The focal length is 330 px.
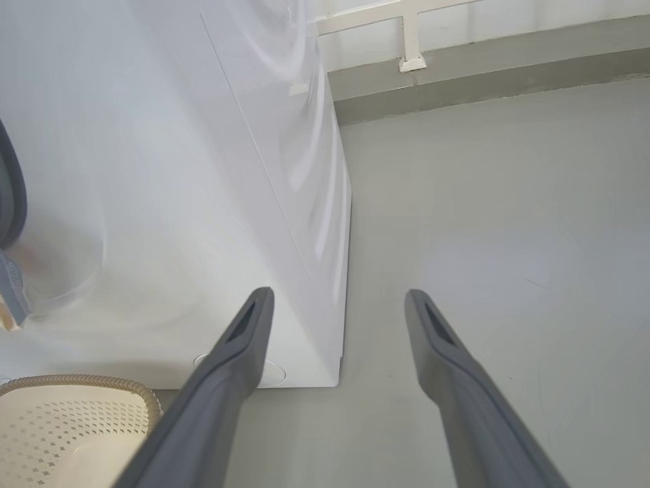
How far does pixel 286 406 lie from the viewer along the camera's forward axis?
43.1 cm

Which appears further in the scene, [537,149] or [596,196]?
[537,149]

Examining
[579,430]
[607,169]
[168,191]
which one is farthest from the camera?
[607,169]

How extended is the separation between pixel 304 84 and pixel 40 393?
0.490 meters

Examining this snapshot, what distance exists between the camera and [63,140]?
20.1cm

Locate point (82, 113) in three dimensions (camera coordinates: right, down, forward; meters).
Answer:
(-0.124, -0.067, 0.167)

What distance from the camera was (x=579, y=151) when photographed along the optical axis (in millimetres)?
611

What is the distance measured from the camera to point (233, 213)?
0.690 feet

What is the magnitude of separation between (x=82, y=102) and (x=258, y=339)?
16.1 cm

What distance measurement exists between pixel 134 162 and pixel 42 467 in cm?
51.7

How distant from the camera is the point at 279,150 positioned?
0.280 meters

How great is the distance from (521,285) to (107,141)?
1.638 ft

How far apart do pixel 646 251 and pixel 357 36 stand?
0.834m

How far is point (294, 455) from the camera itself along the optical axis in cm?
38.7

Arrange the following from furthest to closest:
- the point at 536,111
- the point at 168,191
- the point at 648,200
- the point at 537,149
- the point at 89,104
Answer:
the point at 536,111, the point at 537,149, the point at 648,200, the point at 168,191, the point at 89,104

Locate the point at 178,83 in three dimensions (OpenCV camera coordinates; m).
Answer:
(-0.070, -0.077, 0.157)

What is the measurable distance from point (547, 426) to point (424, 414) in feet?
0.416

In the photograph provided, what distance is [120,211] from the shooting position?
216 mm

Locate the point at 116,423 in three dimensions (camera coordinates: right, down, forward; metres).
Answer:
(-0.278, 0.240, 0.435)

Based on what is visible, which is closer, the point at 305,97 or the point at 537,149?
the point at 305,97

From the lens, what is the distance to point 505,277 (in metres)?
0.474

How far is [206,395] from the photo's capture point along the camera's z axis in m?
0.065

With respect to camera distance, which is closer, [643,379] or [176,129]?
[176,129]
